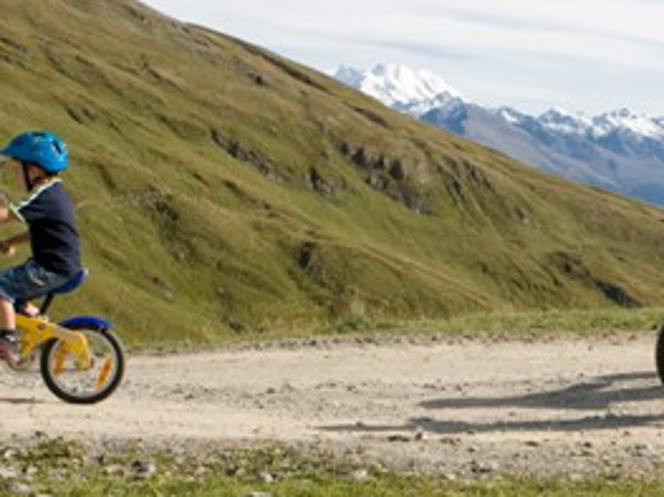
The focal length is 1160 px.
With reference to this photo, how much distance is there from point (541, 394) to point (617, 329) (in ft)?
19.7

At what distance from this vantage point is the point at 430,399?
580 inches

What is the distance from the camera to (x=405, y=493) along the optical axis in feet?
32.8

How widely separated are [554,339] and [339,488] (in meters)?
10.2

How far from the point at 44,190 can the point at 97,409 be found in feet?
9.80

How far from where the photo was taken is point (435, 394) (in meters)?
15.1

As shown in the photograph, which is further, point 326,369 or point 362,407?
point 326,369

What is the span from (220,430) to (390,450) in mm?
2188

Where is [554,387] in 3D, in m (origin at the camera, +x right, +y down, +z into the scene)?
(2.97, 1.87, 15.25)

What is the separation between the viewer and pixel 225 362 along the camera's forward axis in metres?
18.1

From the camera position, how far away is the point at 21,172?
1533 cm

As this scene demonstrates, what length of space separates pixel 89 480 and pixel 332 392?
516cm

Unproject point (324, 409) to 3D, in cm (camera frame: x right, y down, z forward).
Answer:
(-8, 198, 1426)

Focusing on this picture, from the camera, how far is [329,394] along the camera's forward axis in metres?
15.2

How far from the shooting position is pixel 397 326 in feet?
70.0

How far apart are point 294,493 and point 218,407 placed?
463cm

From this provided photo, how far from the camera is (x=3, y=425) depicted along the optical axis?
1334 centimetres

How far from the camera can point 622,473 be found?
10.6 m

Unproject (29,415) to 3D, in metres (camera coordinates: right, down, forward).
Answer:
(-3.43, 1.93, 13.96)
